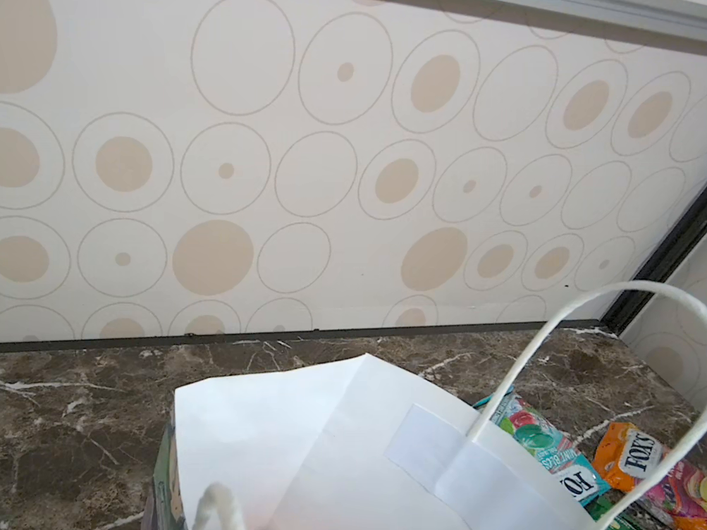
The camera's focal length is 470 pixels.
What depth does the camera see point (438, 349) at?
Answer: Approximately 737 millimeters
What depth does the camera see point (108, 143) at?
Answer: Approximately 450 millimeters
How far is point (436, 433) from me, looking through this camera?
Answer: Approximately 263 millimeters
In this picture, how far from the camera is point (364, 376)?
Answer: Approximately 257 millimeters
